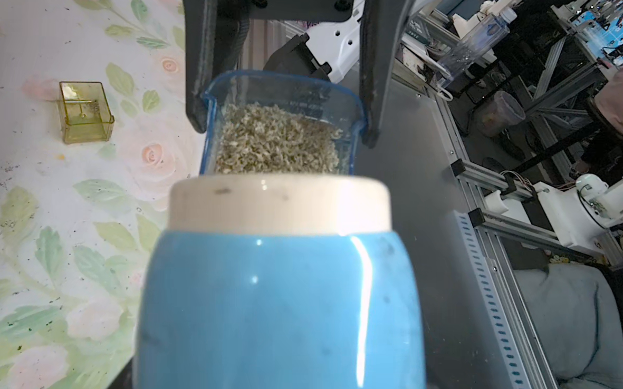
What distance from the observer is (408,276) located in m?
0.07

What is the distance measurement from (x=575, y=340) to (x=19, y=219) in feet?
3.25

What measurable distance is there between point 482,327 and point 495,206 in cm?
28.1

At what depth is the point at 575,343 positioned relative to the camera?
2.687 ft

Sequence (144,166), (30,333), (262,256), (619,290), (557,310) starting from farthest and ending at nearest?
(619,290)
(557,310)
(144,166)
(30,333)
(262,256)

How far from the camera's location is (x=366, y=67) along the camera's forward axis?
0.12 metres

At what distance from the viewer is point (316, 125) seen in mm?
110

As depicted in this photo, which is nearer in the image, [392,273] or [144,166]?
[392,273]

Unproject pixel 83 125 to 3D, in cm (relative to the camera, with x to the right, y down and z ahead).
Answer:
(-25.6, -7.3, 37.2)

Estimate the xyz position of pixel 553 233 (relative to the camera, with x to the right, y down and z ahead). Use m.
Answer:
(0.549, 0.076, 0.884)

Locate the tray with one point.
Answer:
[281,91]

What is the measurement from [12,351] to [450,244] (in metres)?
0.63

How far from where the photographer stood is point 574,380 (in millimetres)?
829

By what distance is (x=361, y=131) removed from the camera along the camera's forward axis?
119mm

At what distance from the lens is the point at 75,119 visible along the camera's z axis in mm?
377

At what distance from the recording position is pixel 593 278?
2.882ft

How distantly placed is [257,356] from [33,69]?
475mm

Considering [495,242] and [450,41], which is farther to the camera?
[450,41]
